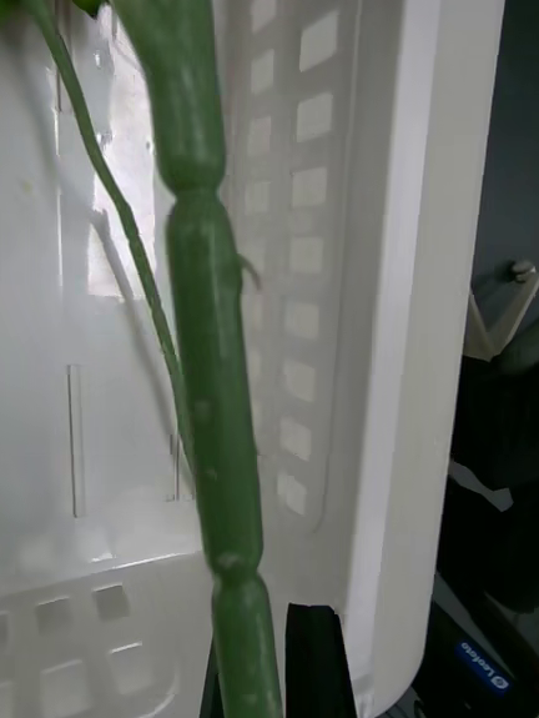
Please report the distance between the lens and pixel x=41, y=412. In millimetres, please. 216 mm
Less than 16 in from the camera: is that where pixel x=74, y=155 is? yes
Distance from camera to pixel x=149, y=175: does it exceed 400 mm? no
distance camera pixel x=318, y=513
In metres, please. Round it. 0.20 m
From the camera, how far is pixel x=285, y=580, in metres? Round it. 0.22 m
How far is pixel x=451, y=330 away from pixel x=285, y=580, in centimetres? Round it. 13 cm
